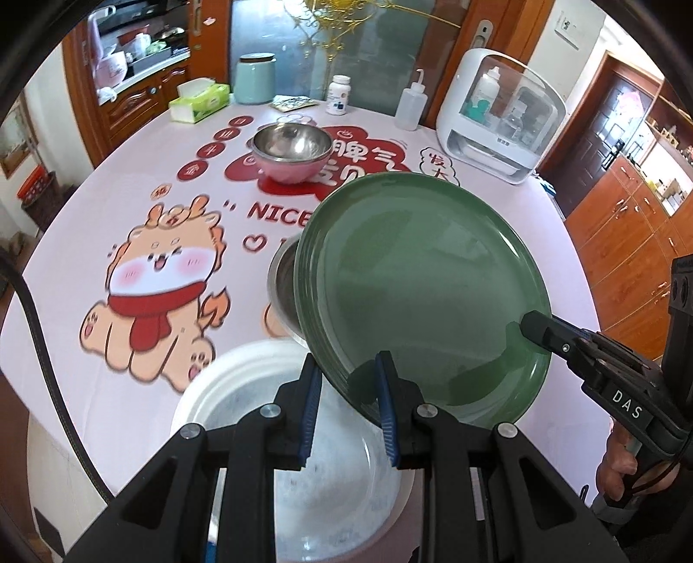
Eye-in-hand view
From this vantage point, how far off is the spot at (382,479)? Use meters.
0.211 meters
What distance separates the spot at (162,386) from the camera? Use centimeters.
21.5 centimeters
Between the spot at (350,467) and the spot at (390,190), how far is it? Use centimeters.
23.9 centimeters
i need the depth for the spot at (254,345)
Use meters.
0.238 meters
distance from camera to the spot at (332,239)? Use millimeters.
146 millimeters
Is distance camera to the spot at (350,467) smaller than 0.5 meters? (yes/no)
yes
